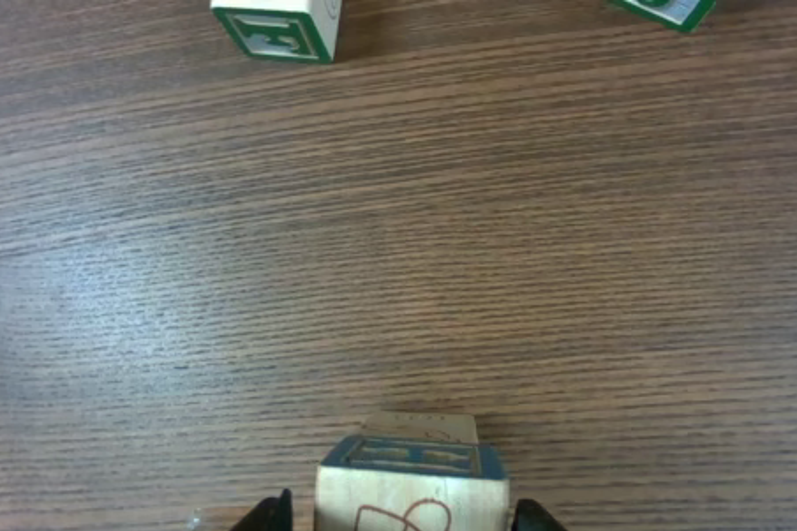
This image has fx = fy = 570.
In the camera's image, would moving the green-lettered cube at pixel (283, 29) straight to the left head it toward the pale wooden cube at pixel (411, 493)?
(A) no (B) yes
A
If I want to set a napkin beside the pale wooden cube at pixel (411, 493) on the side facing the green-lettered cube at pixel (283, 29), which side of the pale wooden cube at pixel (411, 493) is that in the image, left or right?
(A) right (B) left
B
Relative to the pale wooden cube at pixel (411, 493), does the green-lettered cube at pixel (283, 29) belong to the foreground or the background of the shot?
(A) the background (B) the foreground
A
